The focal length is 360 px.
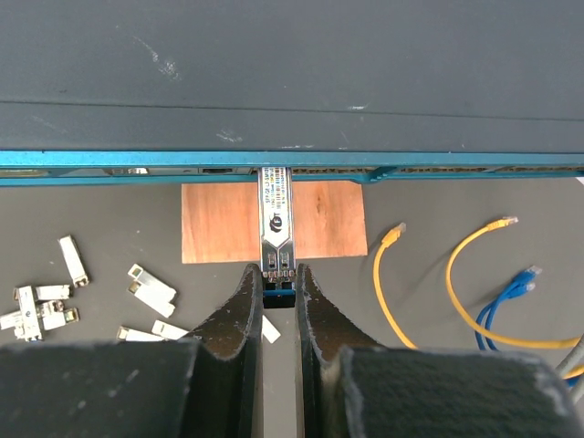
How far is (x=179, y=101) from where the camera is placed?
125 millimetres

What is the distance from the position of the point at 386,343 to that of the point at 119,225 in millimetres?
346

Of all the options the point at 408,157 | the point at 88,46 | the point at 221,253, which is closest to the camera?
the point at 88,46

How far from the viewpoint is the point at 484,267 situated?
0.487 meters

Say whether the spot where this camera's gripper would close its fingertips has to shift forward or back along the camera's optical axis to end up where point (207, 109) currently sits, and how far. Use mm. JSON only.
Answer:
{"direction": "back", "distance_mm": 22}

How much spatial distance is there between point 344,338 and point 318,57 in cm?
10.9

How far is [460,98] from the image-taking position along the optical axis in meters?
0.154

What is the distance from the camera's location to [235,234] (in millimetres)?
414

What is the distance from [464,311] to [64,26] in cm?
47.0

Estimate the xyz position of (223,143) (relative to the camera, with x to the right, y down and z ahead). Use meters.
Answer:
(-0.024, -0.028, 0.127)

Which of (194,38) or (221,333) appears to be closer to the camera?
(221,333)

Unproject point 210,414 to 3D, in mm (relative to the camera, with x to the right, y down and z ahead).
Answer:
(-7, 16, 30)

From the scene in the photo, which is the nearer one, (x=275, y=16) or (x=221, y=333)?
(x=221, y=333)

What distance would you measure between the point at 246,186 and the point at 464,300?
0.322m

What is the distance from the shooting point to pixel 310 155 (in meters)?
0.135

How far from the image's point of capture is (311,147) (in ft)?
0.442

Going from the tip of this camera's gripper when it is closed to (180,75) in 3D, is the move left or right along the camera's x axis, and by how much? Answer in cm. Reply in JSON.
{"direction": "left", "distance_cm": 3.6}

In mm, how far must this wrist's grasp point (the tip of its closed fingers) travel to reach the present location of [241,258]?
269

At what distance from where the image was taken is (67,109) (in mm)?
116

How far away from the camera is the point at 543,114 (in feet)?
0.540

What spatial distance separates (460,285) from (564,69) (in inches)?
14.01

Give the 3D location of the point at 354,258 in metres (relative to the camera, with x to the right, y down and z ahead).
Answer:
(0.079, 0.046, 0.450)

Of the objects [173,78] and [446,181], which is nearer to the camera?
[173,78]

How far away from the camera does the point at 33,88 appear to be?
11.4cm

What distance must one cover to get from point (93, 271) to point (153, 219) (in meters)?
0.084

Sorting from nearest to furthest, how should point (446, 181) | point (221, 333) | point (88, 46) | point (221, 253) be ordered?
point (221, 333) < point (88, 46) < point (221, 253) < point (446, 181)

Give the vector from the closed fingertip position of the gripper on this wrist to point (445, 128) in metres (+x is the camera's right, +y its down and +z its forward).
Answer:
(0.069, -0.060, 0.002)
